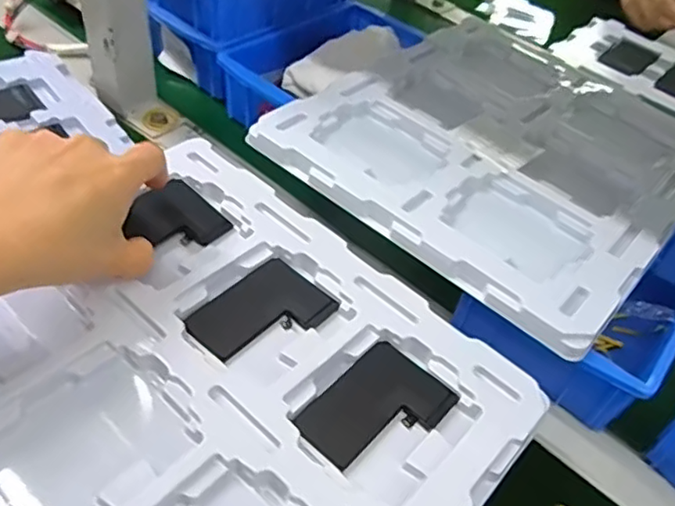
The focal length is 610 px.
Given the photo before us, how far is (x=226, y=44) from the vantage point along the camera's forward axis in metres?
0.56

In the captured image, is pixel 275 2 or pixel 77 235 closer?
pixel 77 235

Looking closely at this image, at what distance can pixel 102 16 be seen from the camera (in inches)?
19.87

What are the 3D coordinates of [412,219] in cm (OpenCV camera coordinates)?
(5.0, -2.2, 40.5)

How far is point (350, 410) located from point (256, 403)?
0.05 meters

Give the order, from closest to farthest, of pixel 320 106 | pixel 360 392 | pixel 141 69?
pixel 360 392 → pixel 320 106 → pixel 141 69

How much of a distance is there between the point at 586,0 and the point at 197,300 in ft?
2.96

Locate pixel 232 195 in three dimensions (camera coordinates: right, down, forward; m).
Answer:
(-0.075, -0.041, 0.434)

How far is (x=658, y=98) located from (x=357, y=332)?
525 millimetres

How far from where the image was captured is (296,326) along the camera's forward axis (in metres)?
0.37

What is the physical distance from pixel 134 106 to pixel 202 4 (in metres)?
0.11

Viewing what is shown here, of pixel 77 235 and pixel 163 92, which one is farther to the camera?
pixel 163 92

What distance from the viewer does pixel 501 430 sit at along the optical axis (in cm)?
32.8

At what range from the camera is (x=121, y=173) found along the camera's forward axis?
325 millimetres

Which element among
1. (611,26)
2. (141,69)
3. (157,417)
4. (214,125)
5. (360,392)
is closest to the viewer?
(157,417)

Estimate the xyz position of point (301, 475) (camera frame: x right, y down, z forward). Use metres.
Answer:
(-0.018, 0.110, 0.297)

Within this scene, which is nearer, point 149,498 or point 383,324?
point 149,498

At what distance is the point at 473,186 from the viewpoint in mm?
448

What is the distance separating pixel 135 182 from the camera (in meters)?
0.34

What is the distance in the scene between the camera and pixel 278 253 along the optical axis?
40.3 cm

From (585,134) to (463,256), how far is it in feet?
0.70

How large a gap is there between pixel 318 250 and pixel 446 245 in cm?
8.4

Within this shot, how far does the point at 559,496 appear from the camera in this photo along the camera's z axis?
359mm
